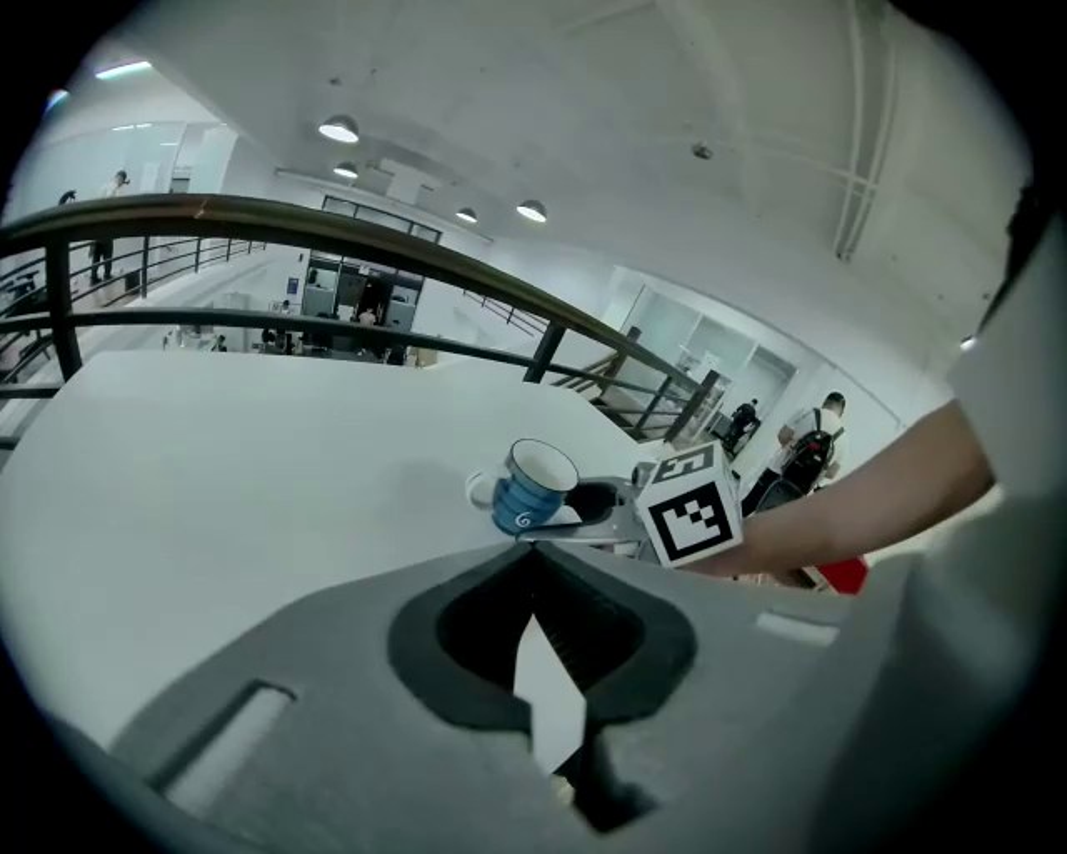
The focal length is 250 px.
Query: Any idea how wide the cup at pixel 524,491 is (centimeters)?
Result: 7.1
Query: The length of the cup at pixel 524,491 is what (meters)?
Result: 0.101
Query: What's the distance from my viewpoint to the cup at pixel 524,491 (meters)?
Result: 0.236
